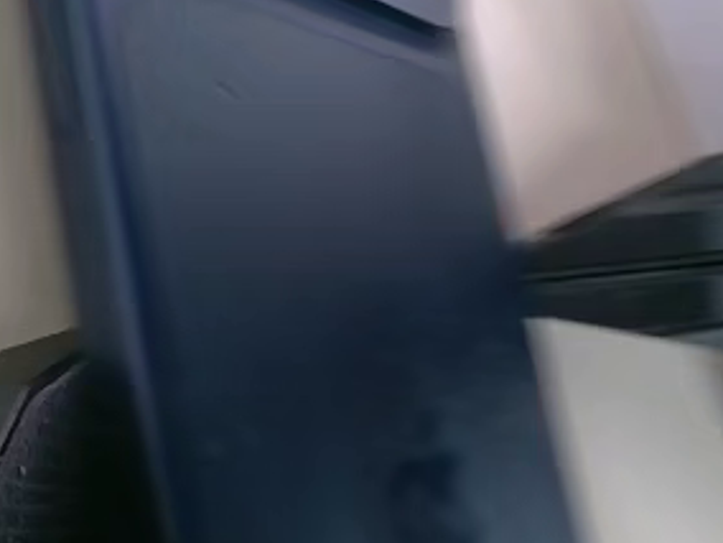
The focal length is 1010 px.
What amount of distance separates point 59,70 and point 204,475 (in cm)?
4.1

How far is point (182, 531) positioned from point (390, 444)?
3.3 cm

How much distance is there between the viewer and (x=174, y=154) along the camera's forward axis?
0.100m

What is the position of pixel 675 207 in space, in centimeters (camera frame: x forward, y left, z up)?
(14.1, -4.4, 0.9)

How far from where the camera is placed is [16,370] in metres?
0.081

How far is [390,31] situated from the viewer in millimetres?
145

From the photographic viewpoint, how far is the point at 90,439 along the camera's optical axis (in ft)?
0.279

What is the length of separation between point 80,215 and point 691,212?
0.085m

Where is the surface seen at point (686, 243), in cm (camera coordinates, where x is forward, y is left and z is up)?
(14.2, -4.6, 0.4)

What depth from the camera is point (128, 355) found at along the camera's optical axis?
0.090m

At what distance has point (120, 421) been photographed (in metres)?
0.089

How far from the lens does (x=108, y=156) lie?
94 millimetres

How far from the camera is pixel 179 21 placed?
0.106 m

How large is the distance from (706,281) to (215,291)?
7.6cm

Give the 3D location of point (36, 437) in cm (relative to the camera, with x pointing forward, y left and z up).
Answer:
(7.5, 2.4, -1.2)

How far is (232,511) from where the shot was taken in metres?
0.094
